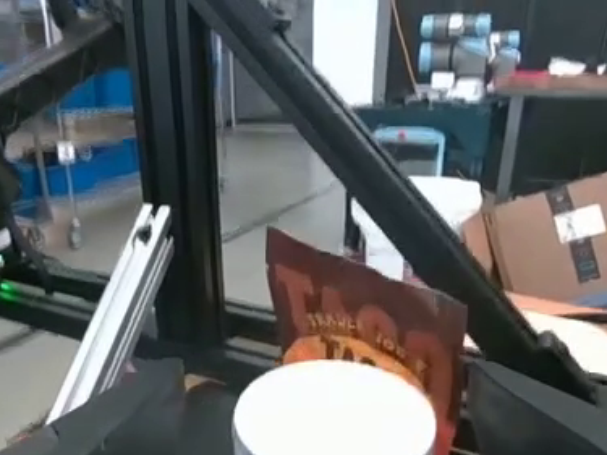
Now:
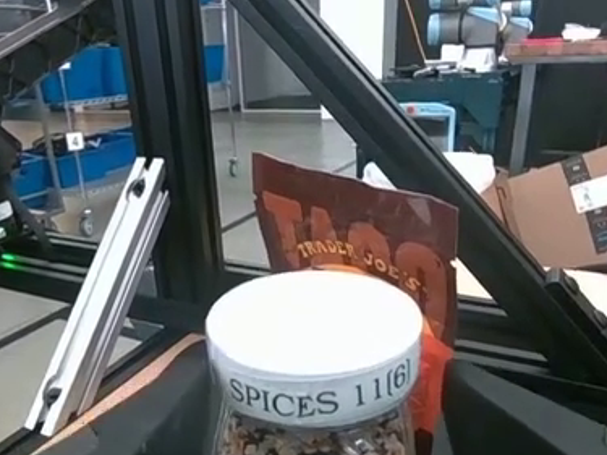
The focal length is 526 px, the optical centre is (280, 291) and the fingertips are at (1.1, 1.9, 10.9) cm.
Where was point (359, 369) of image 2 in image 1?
out of view
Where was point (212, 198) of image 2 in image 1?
[216, 238]
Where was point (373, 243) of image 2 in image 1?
[382, 324]
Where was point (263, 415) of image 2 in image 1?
out of view
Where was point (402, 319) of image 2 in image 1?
[418, 424]
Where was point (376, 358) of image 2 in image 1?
out of view
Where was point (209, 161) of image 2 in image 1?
[214, 202]
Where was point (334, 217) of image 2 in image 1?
[345, 297]
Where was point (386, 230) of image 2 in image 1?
[395, 315]
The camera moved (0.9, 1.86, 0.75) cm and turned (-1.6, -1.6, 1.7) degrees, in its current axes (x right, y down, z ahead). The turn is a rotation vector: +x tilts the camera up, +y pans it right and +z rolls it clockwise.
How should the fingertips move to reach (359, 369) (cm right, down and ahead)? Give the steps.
Same point in image 1: out of view, so can't triangulate
Estimated depth ≈ 9.2 cm
Right of the camera = (x - centre x) · depth / focal length = (359 - 280) · 9.2 / 526 = 1.4 cm
Down from the camera = (y - centre y) · depth / focal length = (369 - 291) · 9.2 / 526 = 1.4 cm
From the fingertips = (right, down, depth) - fingertips = (1.4, 1.4, 9.2) - (1.1, 1.9, 10.9) = (0.3, -0.5, -1.7) cm
If I closed now, would that point be between the fingertips? maybe
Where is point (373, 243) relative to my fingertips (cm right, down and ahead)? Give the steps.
Same point in image 1: (382, 324)
Lens distortion: small
Corrected for the turn = (382, 324) rotated by (1.6, 1.6, -1.7) degrees = (398, 306)
Parallax in y = 306 - 243 = 63 px
Pixels from centre = 306 - 291 = 15 px
Depth = (focal length · move down - pixels from centre · move ahead) / parallax = (526 · 1.86 - 15 · 0.75) / 63 = (978.36 - 11.25) / 63 = 967.11 / 63 = 15.4 cm
Right of the camera = (x - centre x) · depth / focal length = (373 - 280) · 15.4 / 526 = 2.7 cm
Down from the camera = (y - centre y) · depth / focal length = (243 - 291) · 15.4 / 526 = -1.4 cm
From the fingertips = (right, down, depth) - fingertips = (2.7, -1.4, 15.4) - (1.1, 1.9, 10.9) = (1.6, -3.3, 4.5) cm
If I closed now, would that point be between the fingertips? no
